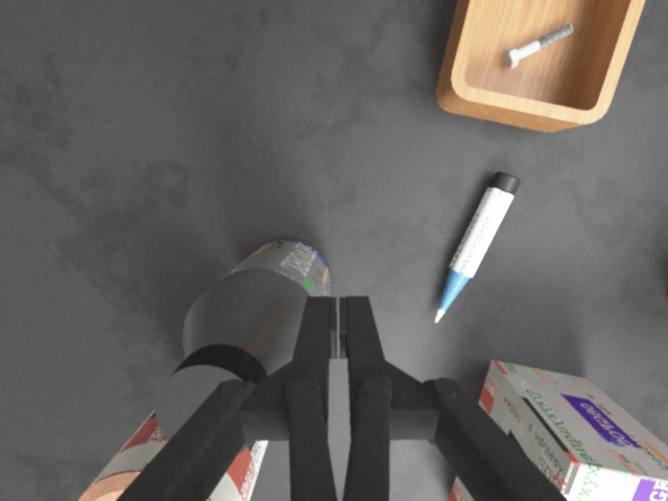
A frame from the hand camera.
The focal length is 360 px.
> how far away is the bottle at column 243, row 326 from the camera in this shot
The depth is 4.8 in.
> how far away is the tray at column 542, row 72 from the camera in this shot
The depth is 8.3 in.
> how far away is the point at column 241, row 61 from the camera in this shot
The depth is 8.6 in.
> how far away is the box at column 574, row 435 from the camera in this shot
The depth is 7.0 in.
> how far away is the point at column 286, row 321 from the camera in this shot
The depth is 5.2 in.
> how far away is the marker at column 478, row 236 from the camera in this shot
The depth is 8.6 in.
